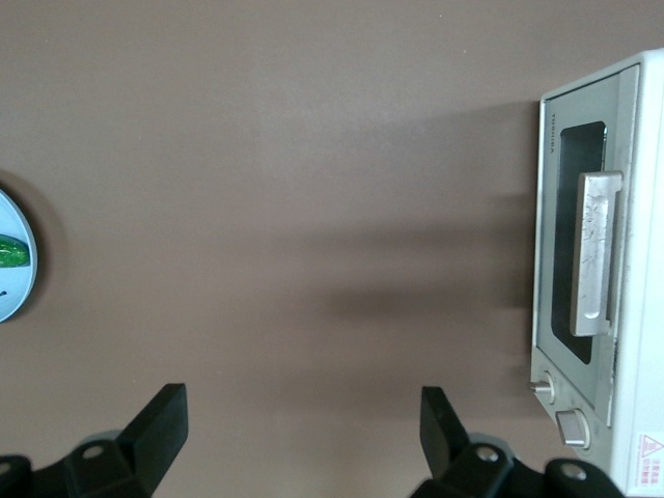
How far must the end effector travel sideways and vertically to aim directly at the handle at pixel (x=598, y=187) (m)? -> right 0.210 m, up 0.081 m
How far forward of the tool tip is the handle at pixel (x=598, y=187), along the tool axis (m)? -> 0.163 m
